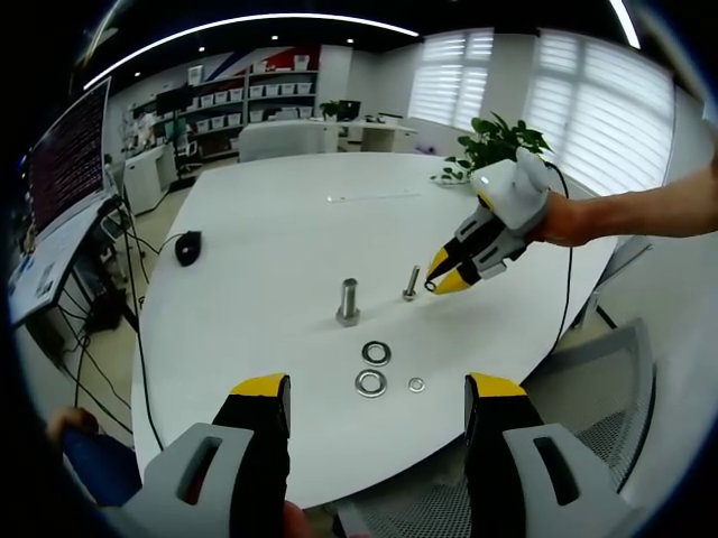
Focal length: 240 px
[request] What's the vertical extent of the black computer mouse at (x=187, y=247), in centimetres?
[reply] 3.3 cm.
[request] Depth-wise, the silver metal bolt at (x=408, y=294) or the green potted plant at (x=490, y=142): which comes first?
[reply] The silver metal bolt.
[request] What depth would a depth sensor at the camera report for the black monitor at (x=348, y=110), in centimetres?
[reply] 276.4 cm.
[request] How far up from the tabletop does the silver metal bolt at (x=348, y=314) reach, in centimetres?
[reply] 6.7 cm.
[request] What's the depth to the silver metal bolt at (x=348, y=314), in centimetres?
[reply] 30.9 cm.
